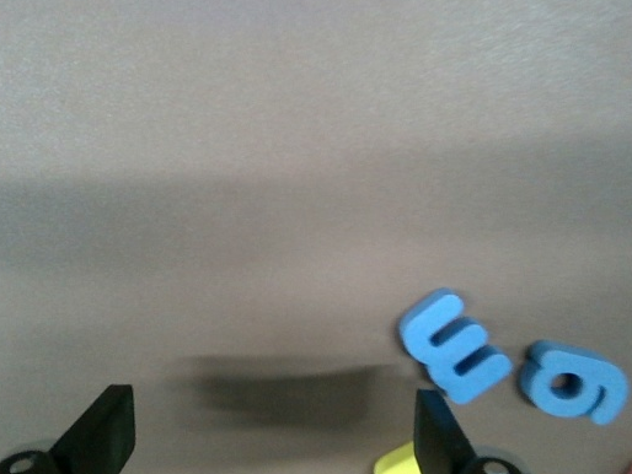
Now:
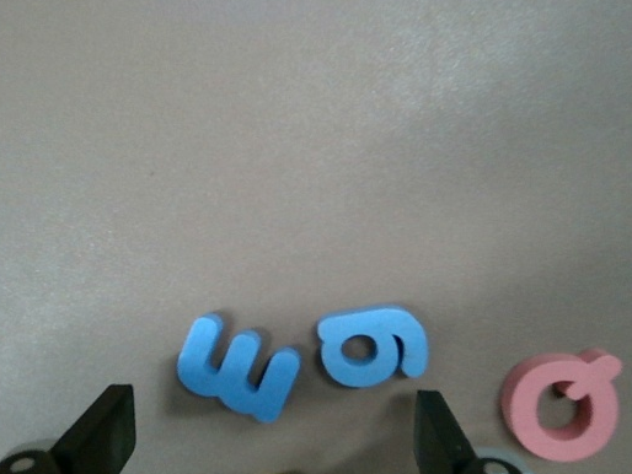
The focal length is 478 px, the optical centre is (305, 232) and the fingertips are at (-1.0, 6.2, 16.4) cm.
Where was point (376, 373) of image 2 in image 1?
[568, 408]
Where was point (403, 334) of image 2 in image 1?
[608, 388]
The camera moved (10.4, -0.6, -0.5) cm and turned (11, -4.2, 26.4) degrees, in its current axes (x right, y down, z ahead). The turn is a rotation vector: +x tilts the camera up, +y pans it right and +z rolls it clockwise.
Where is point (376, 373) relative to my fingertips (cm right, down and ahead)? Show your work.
Same point in image 1: (568, 408)
Lens distortion: small
Corrected for the turn = (568, 408) rotated by (-11, 4.2, -26.4) degrees = (716, 363)
Disparity in x = 716 − 376 = 340 px
Pixels from centre = 716 − 305 = 411 px
Depth = (focal length × move right − pixels from centre × move ahead) ÷ disparity = (478 × 10.4 − 411 × (-0.5)) ÷ 340 = (4971.2 − (-205.5)) ÷ 340 = 5176.7 ÷ 340 = 15.2 cm
Right of the camera = (x − centre x) × depth ÷ focal length = (376 − 305) × 15.2 ÷ 478 = 2.3 cm
Down from the camera = (y − centre y) × depth ÷ focal length = (373 − 232) × 15.2 ÷ 478 = 4.5 cm
Offset = (right, down, depth) − fingertips = (2.3, 4.5, 15.2) − (-1.0, 6.2, 16.4) = (3.3, -1.7, -1.2) cm
Is that point where the fingertips would close? maybe
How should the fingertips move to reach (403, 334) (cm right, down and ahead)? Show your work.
Same point in image 1: (608, 388)
Lens distortion: small
Corrected for the turn = (608, 388) rotated by (-11, 4.2, -26.4) degrees = (743, 322)
Disparity in x = 743 − 403 = 340 px
Pixels from centre = 743 − 305 = 438 px
Depth = (focal length × move right − pixels from centre × move ahead) ÷ disparity = (478 × 10.4 − 438 × (-0.5)) ÷ 340 = (4971.2 − (-219)) ÷ 340 = 5190.2 ÷ 340 = 15.3 cm
Right of the camera = (x − centre x) × depth ÷ focal length = (403 − 305) × 15.3 ÷ 478 = 3.1 cm
Down from the camera = (y − centre y) × depth ÷ focal length = (334 − 232) × 15.3 ÷ 478 = 3.3 cm
Offset = (right, down, depth) − fingertips = (3.1, 3.3, 15.3) − (-1.0, 6.2, 16.4) = (4.1, -2.9, -1.1) cm
Is that point where the fingertips would close? no
